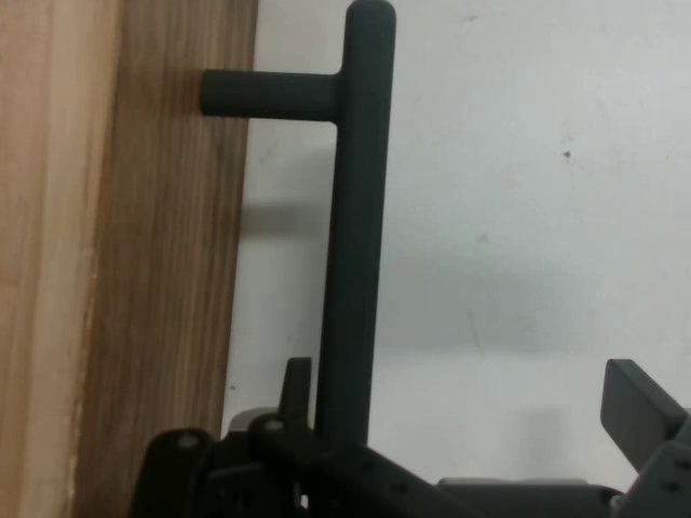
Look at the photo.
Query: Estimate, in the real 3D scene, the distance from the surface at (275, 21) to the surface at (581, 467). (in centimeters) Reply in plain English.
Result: approx 20.7 centimeters
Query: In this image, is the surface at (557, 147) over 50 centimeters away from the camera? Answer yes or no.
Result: No
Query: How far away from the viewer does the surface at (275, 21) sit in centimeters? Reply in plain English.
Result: 26.6 centimeters or so.
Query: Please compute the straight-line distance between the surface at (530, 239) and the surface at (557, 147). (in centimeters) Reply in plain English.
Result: It's about 3.7 centimeters.
